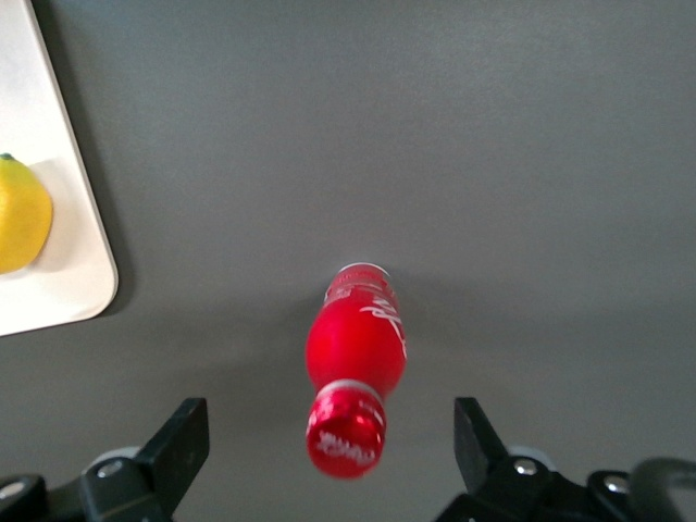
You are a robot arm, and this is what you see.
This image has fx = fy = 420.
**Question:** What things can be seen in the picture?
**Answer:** There is a red bottle, a yellow lemon-like fruit, a pale tray and two black gripper fingers on a grey surface.

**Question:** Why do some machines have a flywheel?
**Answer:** A flywheel stores rotational energy and helps keep the machine's speed steady.

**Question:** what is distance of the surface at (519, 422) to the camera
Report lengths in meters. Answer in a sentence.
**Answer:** The range from the camera to the surface at (519, 422) is 0.325 m.

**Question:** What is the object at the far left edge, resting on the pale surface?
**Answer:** It is a yellow fruit that looks like a lemon.

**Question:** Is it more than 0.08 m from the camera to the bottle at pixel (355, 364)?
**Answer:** yes

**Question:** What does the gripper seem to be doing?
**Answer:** It seems to be lining up to pick up the red bottle.

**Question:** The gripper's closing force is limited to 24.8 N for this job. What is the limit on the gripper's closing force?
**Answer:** The closing force is limited to 24.8 N.

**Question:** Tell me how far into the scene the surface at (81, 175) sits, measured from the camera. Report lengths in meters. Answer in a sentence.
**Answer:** In this image, the depth of the surface at (81, 175) is roughly 0.292 m.

